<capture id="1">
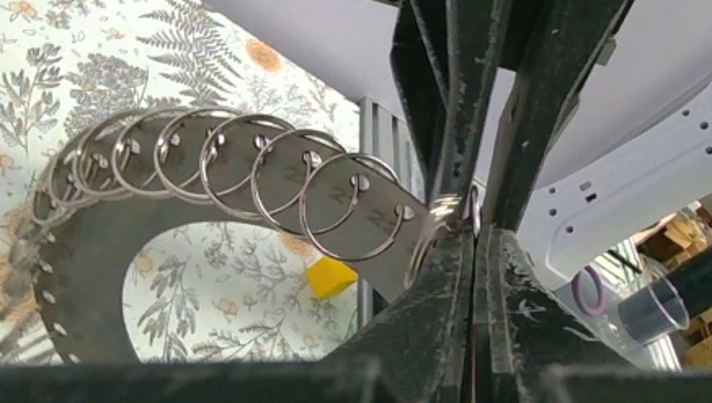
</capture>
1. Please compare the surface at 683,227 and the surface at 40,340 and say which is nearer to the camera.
the surface at 40,340
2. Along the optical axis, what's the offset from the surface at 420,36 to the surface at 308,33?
0.559 m
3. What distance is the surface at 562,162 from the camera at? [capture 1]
0.868 m
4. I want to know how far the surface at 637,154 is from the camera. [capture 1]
0.464 m
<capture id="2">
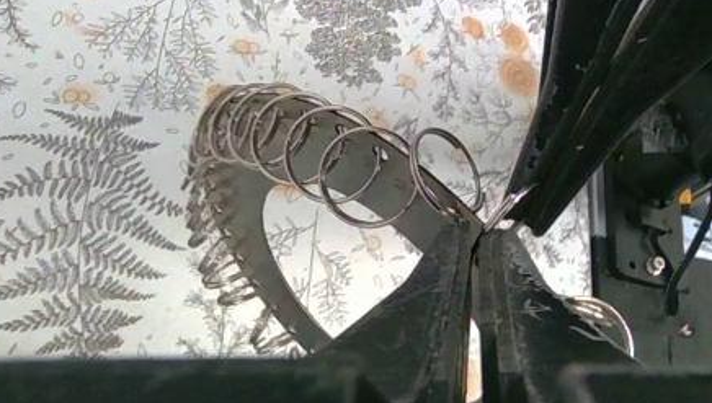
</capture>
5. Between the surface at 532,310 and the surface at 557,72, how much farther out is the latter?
0.032 m
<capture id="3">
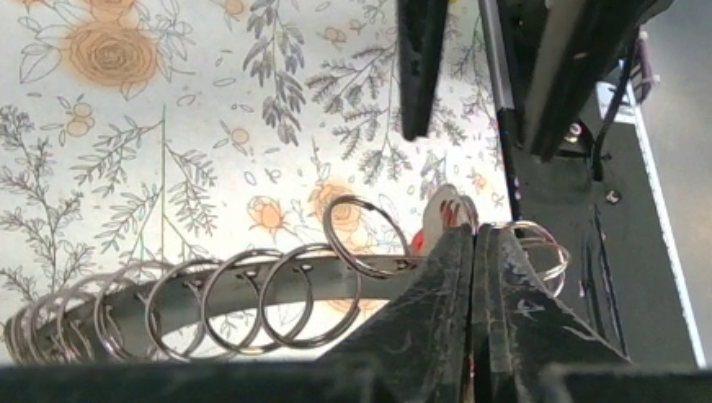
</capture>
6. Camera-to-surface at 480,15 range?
0.507 m
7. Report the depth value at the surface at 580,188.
0.463 m
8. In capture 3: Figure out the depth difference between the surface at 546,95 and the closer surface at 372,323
0.032 m
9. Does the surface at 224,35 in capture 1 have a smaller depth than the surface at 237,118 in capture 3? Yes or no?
no
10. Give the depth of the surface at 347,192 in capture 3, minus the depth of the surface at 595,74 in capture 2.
0.281 m
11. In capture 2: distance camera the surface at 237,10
0.501 m
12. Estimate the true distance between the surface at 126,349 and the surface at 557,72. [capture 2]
0.319 m
